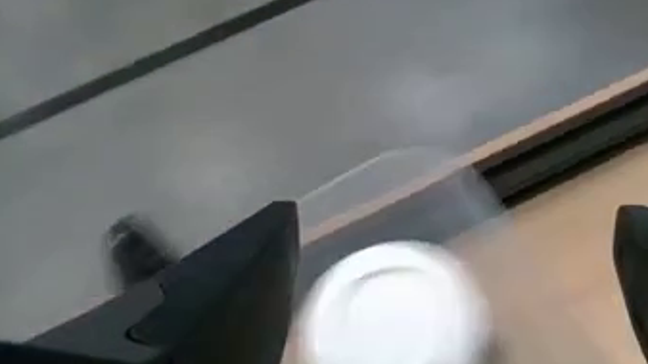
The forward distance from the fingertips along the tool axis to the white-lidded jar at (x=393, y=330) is 3.0 cm.
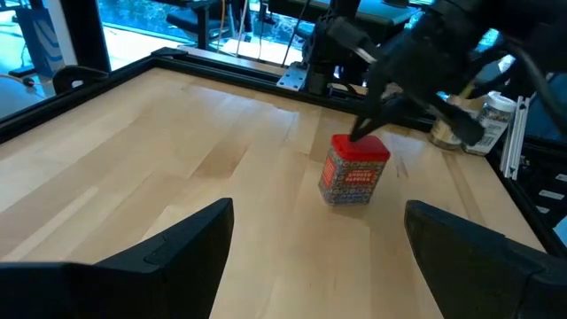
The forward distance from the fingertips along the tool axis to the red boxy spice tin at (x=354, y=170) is 21.7 cm.
